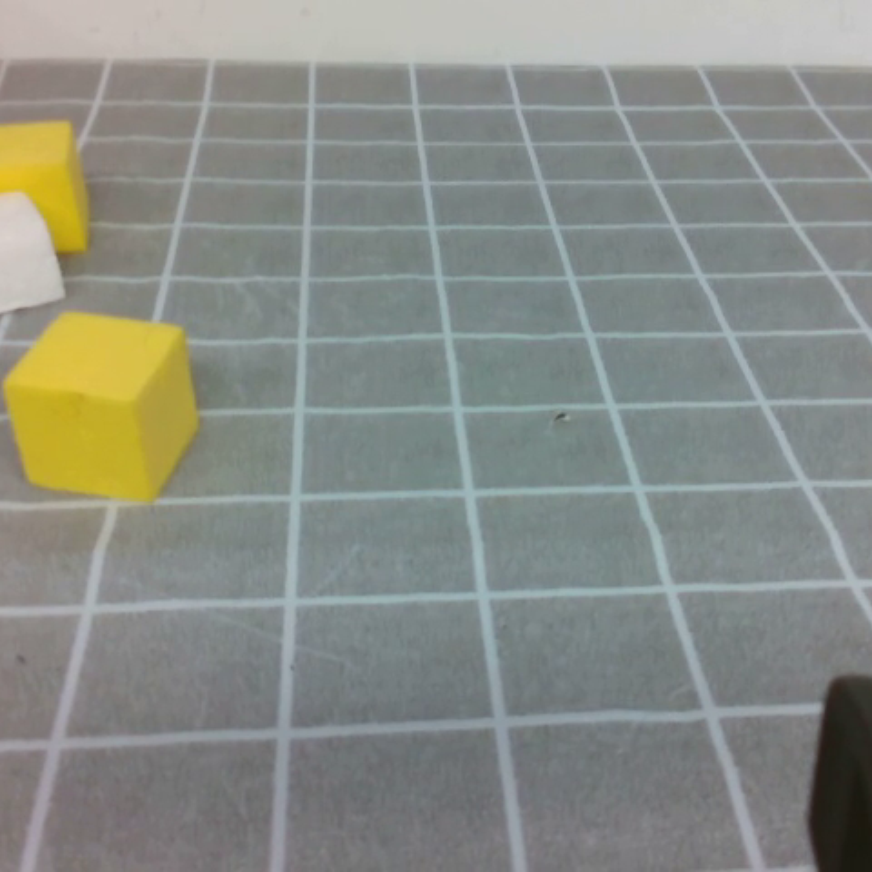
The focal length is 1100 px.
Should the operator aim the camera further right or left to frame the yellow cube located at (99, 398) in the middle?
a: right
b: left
b

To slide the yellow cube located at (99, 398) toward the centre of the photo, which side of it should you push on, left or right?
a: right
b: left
b

